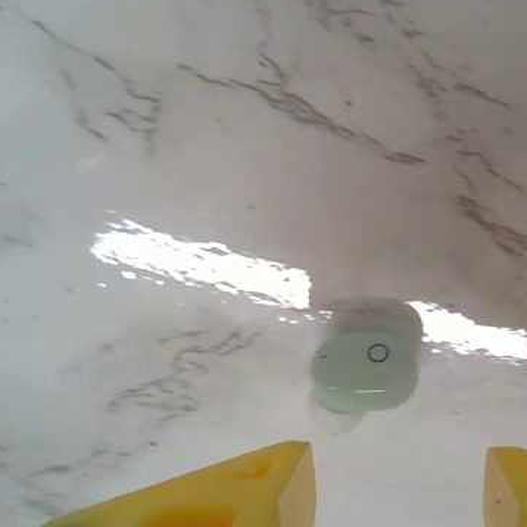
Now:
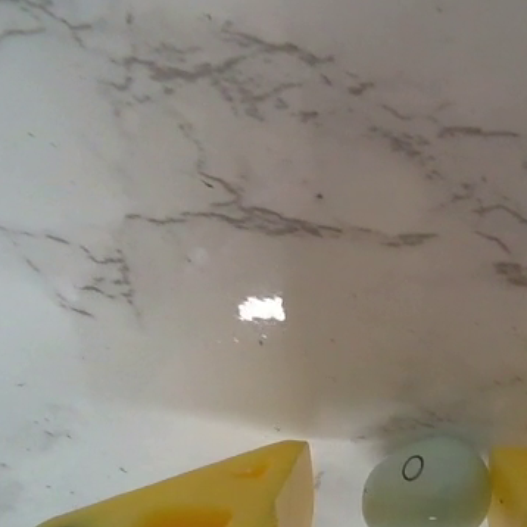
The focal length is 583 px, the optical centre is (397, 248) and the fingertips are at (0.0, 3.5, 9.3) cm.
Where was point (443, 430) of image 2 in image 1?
[372, 319]
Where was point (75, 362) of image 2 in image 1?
[68, 177]
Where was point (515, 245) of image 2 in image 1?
[478, 186]
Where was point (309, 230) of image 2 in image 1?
[330, 126]
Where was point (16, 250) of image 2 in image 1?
[59, 62]
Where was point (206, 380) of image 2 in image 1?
[189, 227]
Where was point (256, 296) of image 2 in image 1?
[264, 168]
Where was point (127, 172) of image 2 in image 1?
[195, 29]
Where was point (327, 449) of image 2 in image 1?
[268, 314]
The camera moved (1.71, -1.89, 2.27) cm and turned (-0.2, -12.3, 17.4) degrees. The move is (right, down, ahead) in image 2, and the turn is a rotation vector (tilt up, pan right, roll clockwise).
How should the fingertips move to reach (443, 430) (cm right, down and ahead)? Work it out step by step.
Match in image 1: (372, 319)
Lens distortion: small
Without the rotation = (372, 319) rotated by (0.2, 12.3, -17.4) degrees = (519, 303)
Parallax in y = 303 - 430 = -127 px
Pixels from centre = 303 - 248 = 55 px
Depth = (focal length · move down - pixels from centre · move ahead) / parallax = (583 · (-1.89) - 55 · 2.27) / (-127) = (-1101.87 - 124.85) / (-127) = -1226.72 / (-127) = 9.7 cm
Right of the camera = (x - centre x) · depth / focal length = (443 - 397) · 9.7 / 583 = 0.8 cm
Down from the camera = (y - centre y) · depth / focal length = (430 - 248) · 9.7 / 583 = 3.0 cm
From the fingertips = (right, down, depth) - fingertips = (0.8, 3.0, 9.7) - (0.0, 3.5, 9.3) = (0.8, -0.5, 0.4) cm
Would closing now pinch that exact spot? maybe
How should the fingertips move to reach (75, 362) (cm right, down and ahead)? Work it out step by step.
Match in image 1: (68, 177)
Lens distortion: small
Without the rotation = (68, 177) rotated by (0.2, 12.3, -17.4) degrees = (210, 256)
Parallax in x = 210 - 75 = 135 px
Pixels from centre = 210 - 397 = -187 px
Depth = (focal length · move right - pixels from centre · move ahead) / parallax = (583 · 1.71 - (-187) · 2.27) / 135 = (996.93 - (-424.49)) / 135 = 1421.42 / 135 = 10.5 cm
Right of the camera = (x - centre x) · depth / focal length = (75 - 397) · 10.5 / 583 = -5.8 cm
Down from the camera = (y - centre y) · depth / focal length = (362 - 248) · 10.5 / 583 = 2.1 cm
From the fingertips = (right, down, depth) - fingertips = (-5.8, 2.1, 10.5) - (0.0, 3.5, 9.3) = (-5.8, -1.4, 1.2) cm
Would closing now pinch that exact spot? no
